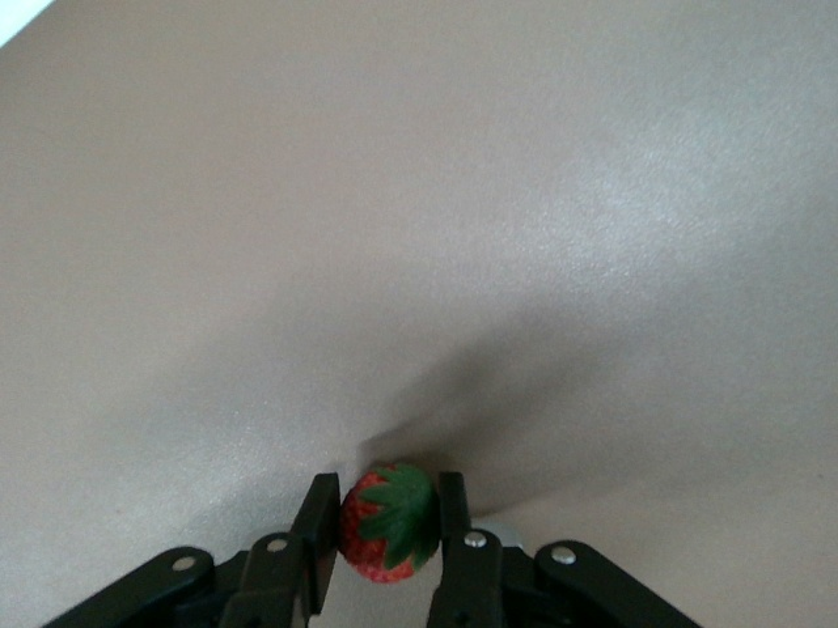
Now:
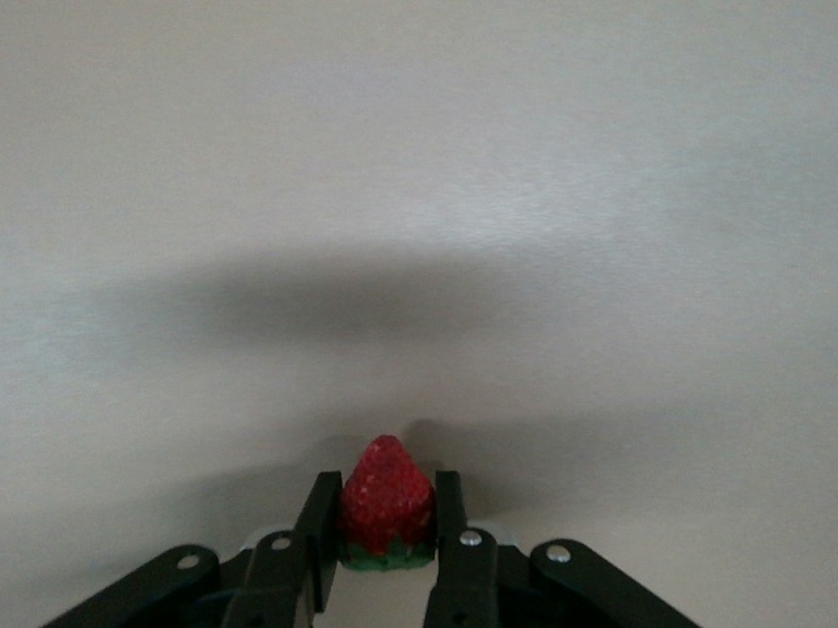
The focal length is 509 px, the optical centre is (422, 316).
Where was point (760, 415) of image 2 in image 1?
out of view
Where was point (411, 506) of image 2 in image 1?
moved
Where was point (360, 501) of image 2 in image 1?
moved
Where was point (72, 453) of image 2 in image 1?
out of view
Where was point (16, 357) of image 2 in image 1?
out of view
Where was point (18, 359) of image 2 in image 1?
out of view
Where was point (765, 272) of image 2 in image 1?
out of view
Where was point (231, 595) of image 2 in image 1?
on the gripper
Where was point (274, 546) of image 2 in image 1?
on the gripper
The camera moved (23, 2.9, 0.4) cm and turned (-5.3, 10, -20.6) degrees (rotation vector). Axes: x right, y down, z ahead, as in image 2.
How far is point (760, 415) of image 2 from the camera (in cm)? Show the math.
Same point in image 1: out of view, so can't triangulate
Depth by eye ≈ 15.7 cm
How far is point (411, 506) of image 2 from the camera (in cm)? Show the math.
Same point in image 1: it moved, so can't triangulate
Depth by eye ≈ 13.7 cm
